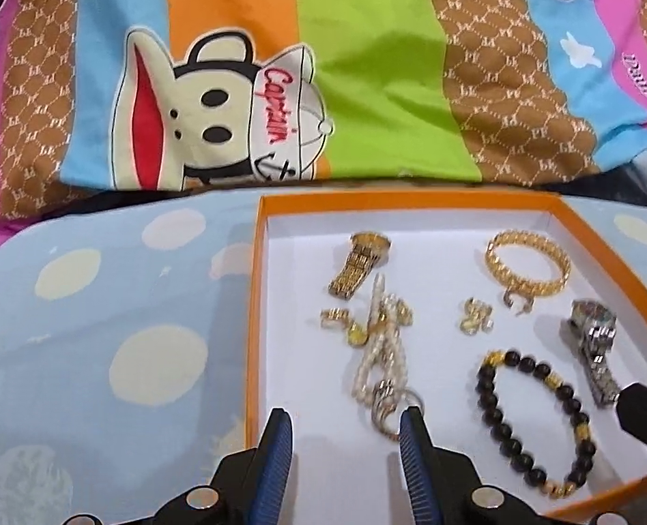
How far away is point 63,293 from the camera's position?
228 mm

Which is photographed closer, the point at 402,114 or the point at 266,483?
the point at 266,483

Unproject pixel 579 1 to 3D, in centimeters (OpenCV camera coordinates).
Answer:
(33.9, -37.5, 41.7)

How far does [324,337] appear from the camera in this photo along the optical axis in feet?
0.64

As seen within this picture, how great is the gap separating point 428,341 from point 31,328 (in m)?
0.23

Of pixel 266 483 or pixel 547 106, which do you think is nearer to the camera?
pixel 266 483

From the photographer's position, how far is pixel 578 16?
1.375 feet

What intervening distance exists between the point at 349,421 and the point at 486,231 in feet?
0.57

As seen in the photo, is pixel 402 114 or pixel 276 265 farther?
pixel 402 114

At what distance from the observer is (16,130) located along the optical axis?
360 mm

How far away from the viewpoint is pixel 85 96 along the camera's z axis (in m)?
0.36

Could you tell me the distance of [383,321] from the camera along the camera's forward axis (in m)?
0.19

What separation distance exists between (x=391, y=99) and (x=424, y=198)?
7.35 inches

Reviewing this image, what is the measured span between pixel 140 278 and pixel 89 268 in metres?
0.05

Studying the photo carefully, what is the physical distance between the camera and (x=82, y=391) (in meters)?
0.17

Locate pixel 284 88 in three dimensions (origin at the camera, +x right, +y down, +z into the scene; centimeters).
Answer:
(-3.9, -17.0, 38.7)

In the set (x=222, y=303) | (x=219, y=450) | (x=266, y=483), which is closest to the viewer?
(x=266, y=483)

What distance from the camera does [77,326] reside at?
20.5 centimetres

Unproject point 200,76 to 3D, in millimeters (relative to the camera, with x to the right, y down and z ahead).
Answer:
(-113, -173, 349)

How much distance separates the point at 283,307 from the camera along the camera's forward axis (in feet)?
0.70

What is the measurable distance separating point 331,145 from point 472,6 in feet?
0.80

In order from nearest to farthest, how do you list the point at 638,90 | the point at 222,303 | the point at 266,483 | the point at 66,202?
the point at 266,483, the point at 222,303, the point at 66,202, the point at 638,90

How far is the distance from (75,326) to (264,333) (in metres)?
0.11
